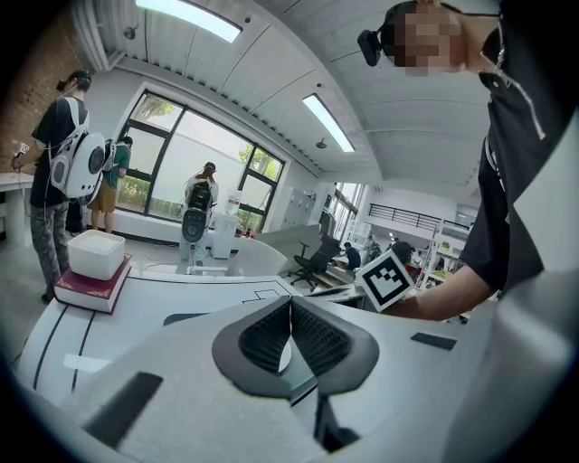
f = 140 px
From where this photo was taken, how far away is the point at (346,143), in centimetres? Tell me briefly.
The point at (346,143) has a depth from the camera of 184.9 cm.
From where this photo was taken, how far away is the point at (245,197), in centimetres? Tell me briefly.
The point at (245,197) has a depth from the camera of 314.6 cm.
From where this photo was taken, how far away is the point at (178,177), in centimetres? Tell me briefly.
The point at (178,177) has a depth from the camera of 207.6 cm.
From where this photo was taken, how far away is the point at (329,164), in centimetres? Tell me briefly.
The point at (329,164) has a depth from the camera of 343.5 cm.
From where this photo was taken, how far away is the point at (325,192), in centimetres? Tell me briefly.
The point at (325,192) has a depth from the camera of 444.9 cm.
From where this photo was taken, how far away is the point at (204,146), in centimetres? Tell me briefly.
The point at (204,146) has a depth from the camera of 221.8 cm.
